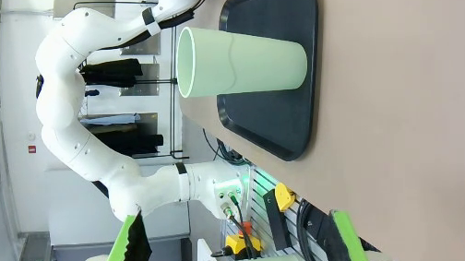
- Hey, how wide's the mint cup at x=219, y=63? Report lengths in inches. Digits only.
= 2.8
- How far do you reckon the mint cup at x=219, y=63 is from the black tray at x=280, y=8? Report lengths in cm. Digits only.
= 17.6
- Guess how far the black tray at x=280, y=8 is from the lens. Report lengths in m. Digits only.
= 0.483
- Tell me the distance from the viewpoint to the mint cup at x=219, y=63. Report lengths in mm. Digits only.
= 374
